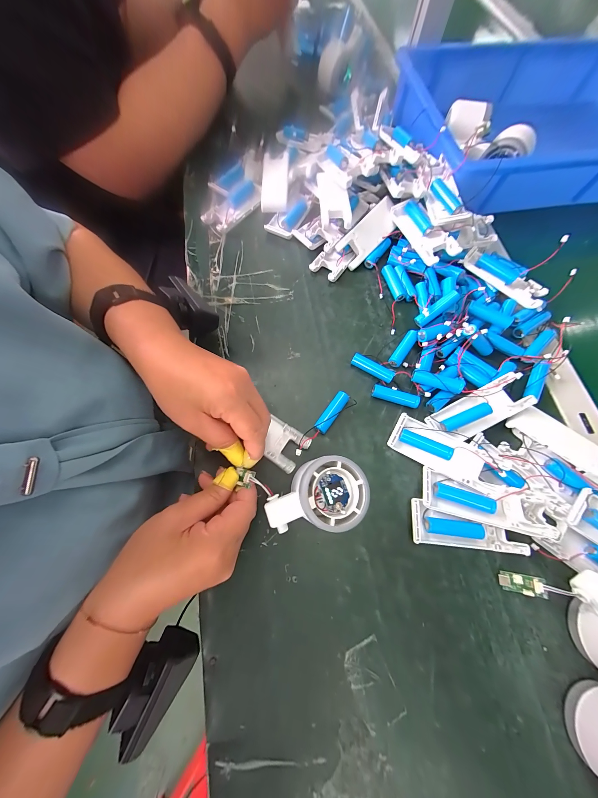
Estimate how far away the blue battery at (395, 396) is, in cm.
28.5
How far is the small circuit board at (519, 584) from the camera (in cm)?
22.4
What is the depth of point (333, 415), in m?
0.270
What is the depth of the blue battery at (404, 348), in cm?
30.1
